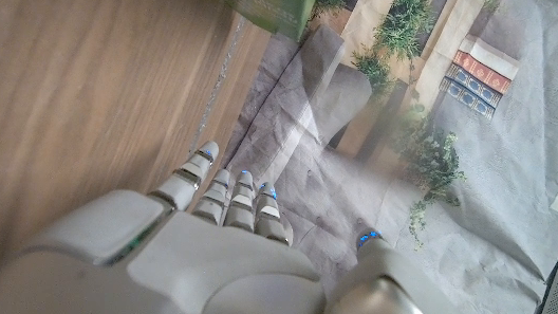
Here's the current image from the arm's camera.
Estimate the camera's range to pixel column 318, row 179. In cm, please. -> 55.7 cm.
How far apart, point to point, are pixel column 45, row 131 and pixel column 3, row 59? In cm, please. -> 2.8 cm.
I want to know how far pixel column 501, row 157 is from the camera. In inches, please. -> 23.3 in.
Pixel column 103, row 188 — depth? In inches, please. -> 5.2 in.
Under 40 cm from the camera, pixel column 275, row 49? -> No.
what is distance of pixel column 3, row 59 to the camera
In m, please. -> 0.065 m.
